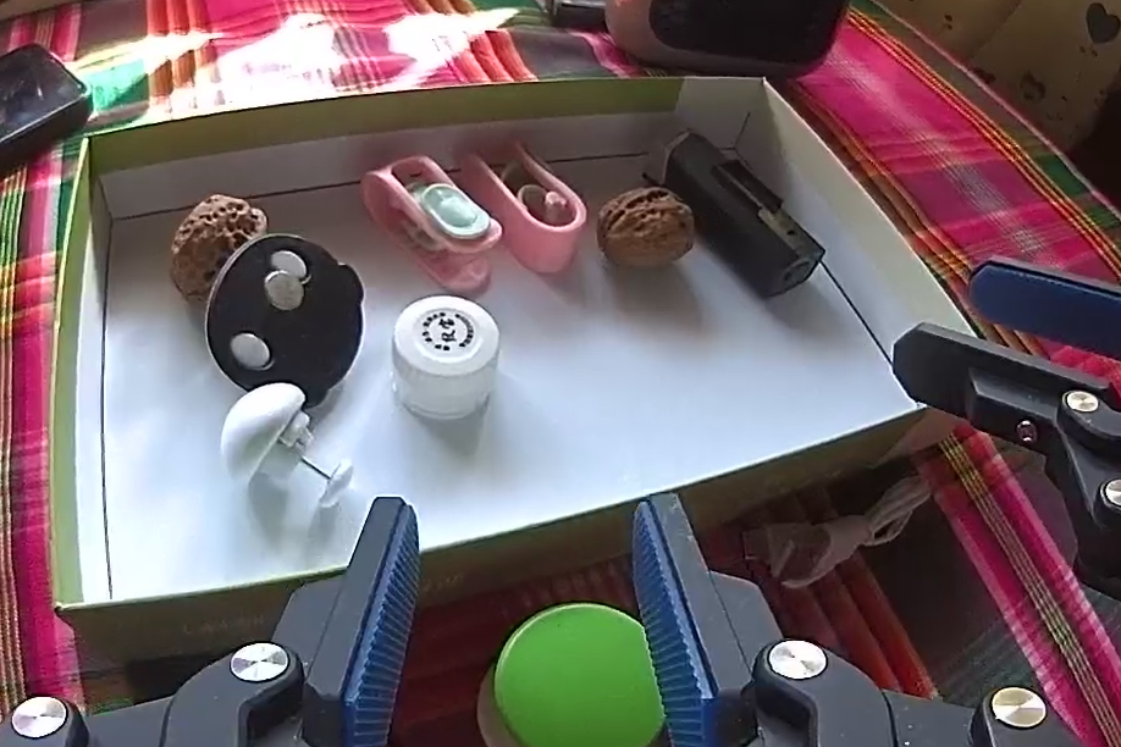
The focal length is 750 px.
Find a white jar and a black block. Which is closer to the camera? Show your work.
White jar: at (445, 354), depth ≈ 18.2 cm
Black block: at (744, 217), depth ≈ 23.3 cm
Depths: 18.2 < 23.3
Closer to the camera: white jar
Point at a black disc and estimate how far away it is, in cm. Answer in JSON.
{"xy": [286, 311], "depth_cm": 18.2}
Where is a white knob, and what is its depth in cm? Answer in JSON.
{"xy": [268, 443], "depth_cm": 15.5}
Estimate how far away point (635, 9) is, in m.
0.302
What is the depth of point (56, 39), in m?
0.293
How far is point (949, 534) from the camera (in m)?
0.192
